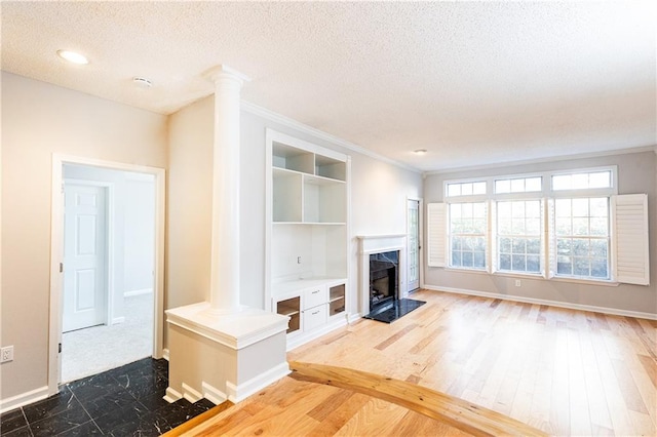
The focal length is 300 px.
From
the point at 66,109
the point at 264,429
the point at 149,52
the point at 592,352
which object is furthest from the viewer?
the point at 592,352

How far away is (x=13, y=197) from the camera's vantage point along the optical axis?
2.32 meters

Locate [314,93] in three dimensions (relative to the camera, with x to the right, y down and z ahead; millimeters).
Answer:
(-125, -1127, 2752)

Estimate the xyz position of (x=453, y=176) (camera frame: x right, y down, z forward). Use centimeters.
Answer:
(260, -87, 636)

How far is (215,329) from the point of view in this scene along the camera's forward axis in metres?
2.10

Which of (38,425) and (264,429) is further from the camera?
(38,425)

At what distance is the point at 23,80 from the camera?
2363mm

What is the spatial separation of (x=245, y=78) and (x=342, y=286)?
2.88 meters

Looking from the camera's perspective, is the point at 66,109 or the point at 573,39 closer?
the point at 573,39

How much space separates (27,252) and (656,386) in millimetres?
5324

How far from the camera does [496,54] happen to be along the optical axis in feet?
6.91

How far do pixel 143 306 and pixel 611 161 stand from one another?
809 centimetres

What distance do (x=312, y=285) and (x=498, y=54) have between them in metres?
2.94

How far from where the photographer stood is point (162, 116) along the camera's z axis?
3205mm

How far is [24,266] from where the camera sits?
2.36 meters

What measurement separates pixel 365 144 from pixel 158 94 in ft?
8.81

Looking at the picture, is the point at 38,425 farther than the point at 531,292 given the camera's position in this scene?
No

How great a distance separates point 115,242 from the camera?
4402 mm

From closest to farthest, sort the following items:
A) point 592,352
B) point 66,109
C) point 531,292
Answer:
1. point 66,109
2. point 592,352
3. point 531,292

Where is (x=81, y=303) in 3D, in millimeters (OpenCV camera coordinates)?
(-3332, 1143, 4109)

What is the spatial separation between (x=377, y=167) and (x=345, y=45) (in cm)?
323

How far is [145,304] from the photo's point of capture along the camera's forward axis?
5.43 m

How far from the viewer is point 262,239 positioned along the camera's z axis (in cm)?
313
